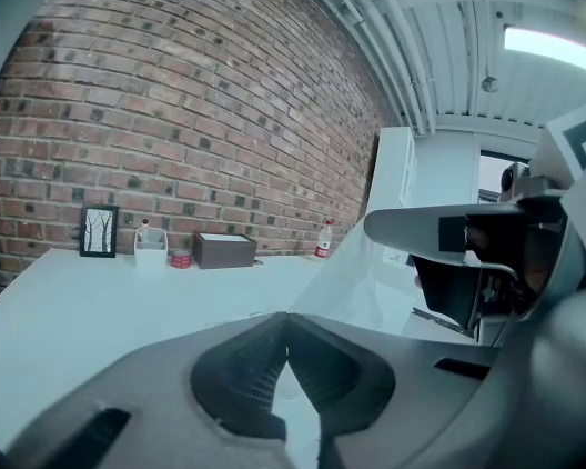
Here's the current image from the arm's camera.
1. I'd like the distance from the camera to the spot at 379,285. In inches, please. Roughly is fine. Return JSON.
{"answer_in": 29}
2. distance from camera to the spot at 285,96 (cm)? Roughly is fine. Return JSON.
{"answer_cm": 63}
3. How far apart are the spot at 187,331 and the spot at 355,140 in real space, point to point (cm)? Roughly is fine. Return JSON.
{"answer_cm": 140}
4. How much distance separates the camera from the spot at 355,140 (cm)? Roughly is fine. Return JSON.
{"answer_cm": 111}
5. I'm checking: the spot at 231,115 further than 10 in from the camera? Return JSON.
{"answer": true}
